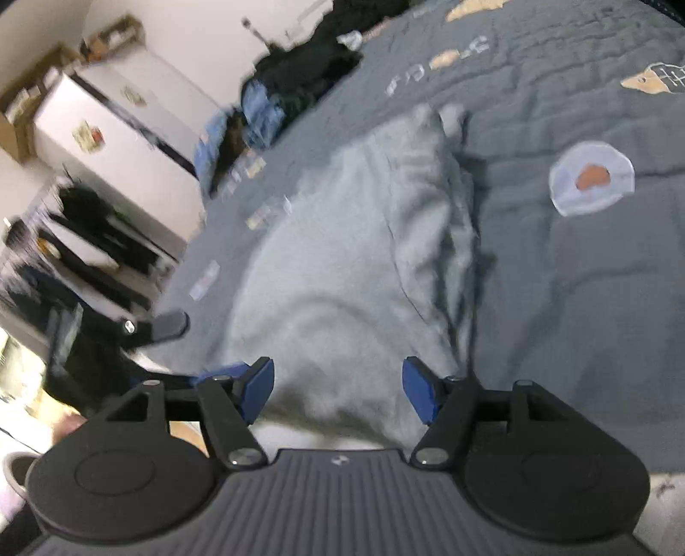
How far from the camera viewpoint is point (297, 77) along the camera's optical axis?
722 mm

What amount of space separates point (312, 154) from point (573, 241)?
1.438ft

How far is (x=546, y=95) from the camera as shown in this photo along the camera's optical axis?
201 millimetres

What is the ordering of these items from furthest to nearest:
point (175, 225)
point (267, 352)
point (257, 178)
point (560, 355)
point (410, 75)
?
1. point (175, 225)
2. point (257, 178)
3. point (410, 75)
4. point (267, 352)
5. point (560, 355)

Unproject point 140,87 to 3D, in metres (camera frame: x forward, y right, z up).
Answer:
(1.559, -1.389, 1.392)

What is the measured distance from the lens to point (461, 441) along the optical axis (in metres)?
0.060

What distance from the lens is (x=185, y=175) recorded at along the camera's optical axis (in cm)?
171.4

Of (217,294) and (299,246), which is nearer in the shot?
(299,246)

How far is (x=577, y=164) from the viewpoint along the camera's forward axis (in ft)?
0.503

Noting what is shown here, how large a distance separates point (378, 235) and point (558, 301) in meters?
0.108

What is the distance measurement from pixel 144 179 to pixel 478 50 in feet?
6.212

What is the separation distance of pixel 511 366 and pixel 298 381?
0.400 ft

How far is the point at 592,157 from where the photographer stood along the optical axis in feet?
0.479

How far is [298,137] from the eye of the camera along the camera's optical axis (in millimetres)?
622

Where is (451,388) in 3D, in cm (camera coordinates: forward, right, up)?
(8.9, 3.4, -3.1)

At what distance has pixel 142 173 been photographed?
1.564 m

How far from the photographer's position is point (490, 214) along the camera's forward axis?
18.8cm

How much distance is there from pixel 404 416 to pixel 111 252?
1.953 meters

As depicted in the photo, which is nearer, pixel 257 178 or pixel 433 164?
pixel 433 164

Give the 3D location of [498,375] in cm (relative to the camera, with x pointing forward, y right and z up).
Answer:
(13.8, 7.7, -4.3)

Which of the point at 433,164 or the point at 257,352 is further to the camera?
the point at 257,352

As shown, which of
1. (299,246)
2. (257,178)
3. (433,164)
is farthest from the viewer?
(257,178)

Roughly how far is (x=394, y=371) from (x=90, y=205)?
207.4 centimetres
